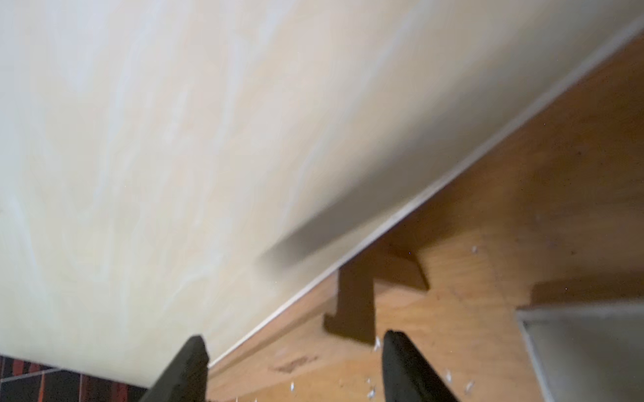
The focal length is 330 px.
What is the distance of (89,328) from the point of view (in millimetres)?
208

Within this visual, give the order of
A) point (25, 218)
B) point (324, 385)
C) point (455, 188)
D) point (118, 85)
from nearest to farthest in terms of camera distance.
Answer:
1. point (118, 85)
2. point (25, 218)
3. point (455, 188)
4. point (324, 385)

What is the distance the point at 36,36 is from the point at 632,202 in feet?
0.440

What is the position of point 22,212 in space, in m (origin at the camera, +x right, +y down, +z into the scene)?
(-0.087, 0.003, 0.088)

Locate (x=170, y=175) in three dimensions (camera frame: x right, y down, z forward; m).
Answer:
(-0.036, -0.006, 0.075)

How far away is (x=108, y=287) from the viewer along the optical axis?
0.466 feet

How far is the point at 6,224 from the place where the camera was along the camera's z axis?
0.094 m

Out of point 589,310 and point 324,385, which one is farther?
point 324,385

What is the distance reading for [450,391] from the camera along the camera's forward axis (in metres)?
0.081

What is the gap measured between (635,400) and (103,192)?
0.462 feet

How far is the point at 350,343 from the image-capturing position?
0.365 ft

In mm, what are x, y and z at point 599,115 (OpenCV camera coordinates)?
(75, -23, 98)

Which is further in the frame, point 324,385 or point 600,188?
point 324,385

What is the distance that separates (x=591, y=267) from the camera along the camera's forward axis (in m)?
0.102

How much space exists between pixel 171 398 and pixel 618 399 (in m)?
0.109

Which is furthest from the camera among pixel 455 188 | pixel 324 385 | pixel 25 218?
pixel 324 385

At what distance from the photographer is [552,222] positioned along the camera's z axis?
10.9 cm

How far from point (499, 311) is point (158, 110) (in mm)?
121

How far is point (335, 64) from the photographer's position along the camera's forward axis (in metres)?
0.052

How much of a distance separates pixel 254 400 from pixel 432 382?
10.03 inches

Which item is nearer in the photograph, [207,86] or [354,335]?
[207,86]

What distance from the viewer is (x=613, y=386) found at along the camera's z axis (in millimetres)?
98

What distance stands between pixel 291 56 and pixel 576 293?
104 millimetres
